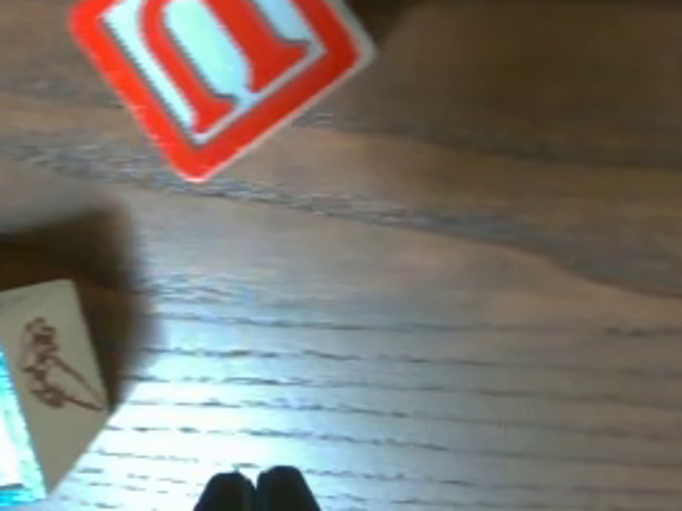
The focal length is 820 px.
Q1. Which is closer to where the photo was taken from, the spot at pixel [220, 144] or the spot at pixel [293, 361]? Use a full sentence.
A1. When the spot at pixel [220, 144] and the spot at pixel [293, 361] are compared by distance to the camera, the closer is the spot at pixel [220, 144].

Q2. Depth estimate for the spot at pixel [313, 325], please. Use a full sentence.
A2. Relative to the camera, the spot at pixel [313, 325] sits at a depth of 148 millimetres.

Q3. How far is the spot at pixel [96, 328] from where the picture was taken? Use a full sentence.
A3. The camera's distance to the spot at pixel [96, 328] comes out to 153 millimetres.

